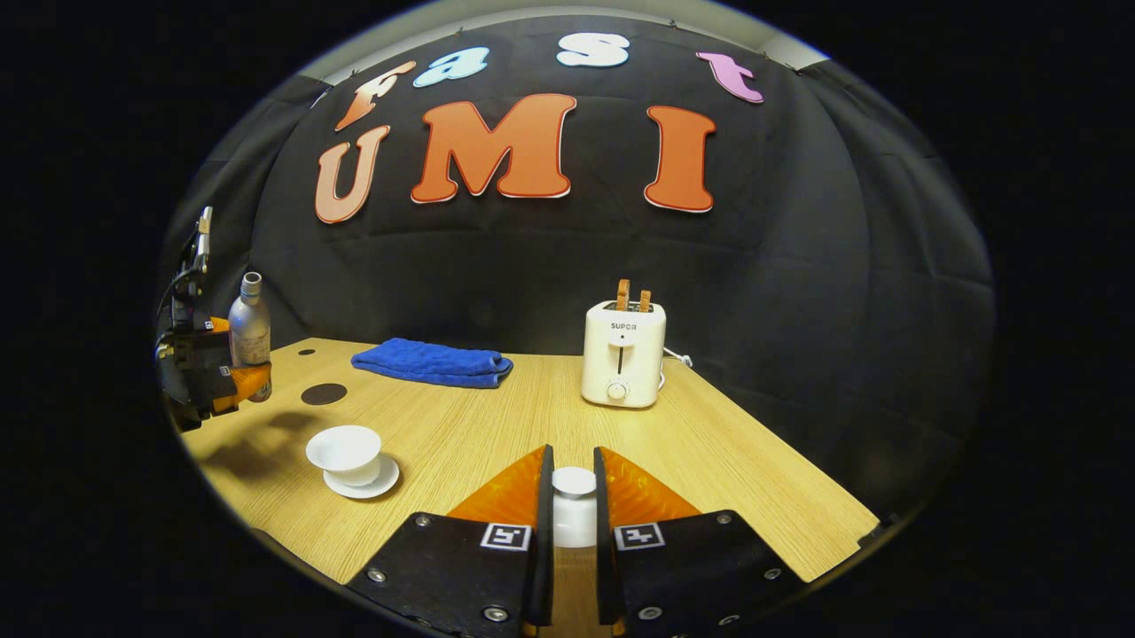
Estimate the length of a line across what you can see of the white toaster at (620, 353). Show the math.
Physical size: about 12.1 cm
Edge pixels: (583, 351), (662, 356)
Apparent size = sqrt((662 - 583)^2 + (356 - 351)^2) = 79 px
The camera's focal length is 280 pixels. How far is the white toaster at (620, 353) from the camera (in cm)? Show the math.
Distance = focal length * physical size / apparent size = 280 * 12.1 / 79 = 42.9 cm
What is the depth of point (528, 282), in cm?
62.2
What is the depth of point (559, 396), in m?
0.475
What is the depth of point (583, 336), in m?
0.676
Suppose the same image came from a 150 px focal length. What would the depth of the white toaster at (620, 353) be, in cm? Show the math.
Distance = focal length * physical size / apparent size = 150 * 12.1 / 79 = 23.0 cm
